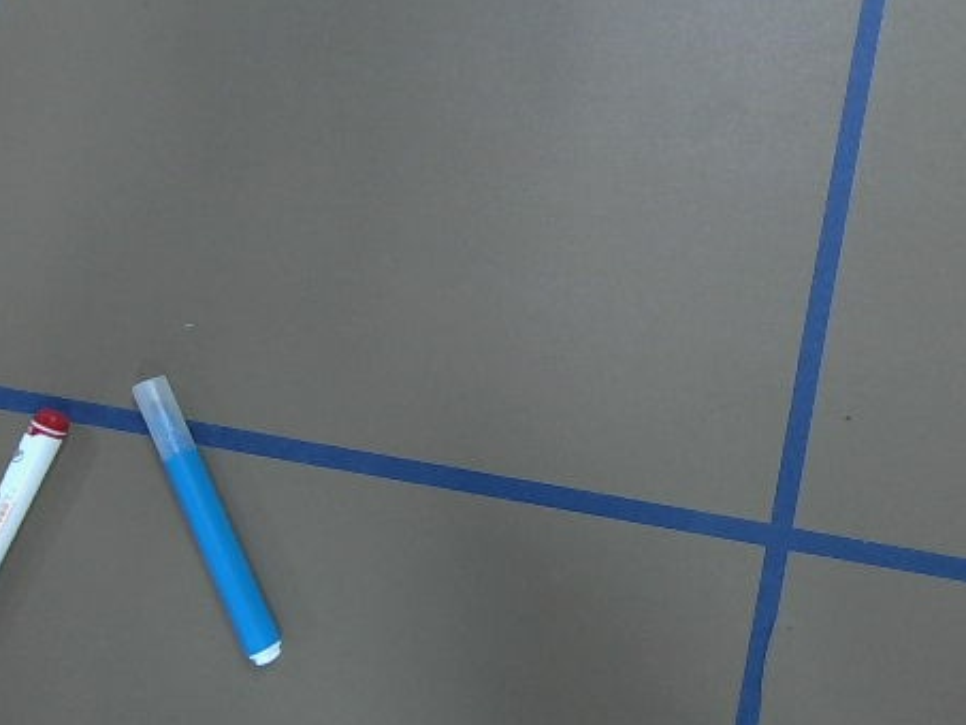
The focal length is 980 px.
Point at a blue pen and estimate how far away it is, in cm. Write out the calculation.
Pixel: (233, 576)
Edge pixels: (145, 380), (270, 660)
Size in pixels = sqrt((270 - 145)^2 + (660 - 380)^2) = 307 px
Real size ≈ 13.4 cm
Depth = focal length * real size / size in pixels = 980 * 13.4 / 307 = 42.8 cm
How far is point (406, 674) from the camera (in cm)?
43.5
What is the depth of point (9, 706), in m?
0.437
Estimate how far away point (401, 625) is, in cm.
43.6
